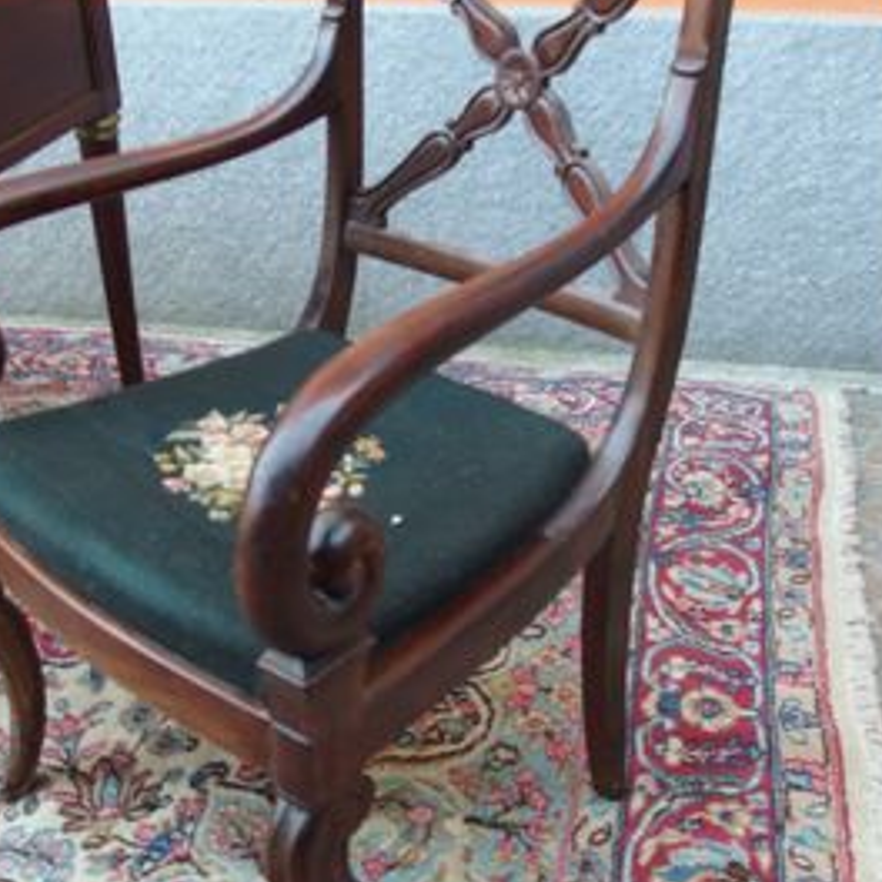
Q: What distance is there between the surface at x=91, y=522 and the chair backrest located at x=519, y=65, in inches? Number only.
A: 20.8
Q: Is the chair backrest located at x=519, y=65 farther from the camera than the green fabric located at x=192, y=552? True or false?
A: true
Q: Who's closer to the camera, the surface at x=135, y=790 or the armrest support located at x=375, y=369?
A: armrest support located at x=375, y=369
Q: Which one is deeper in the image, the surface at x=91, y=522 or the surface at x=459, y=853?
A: surface at x=459, y=853
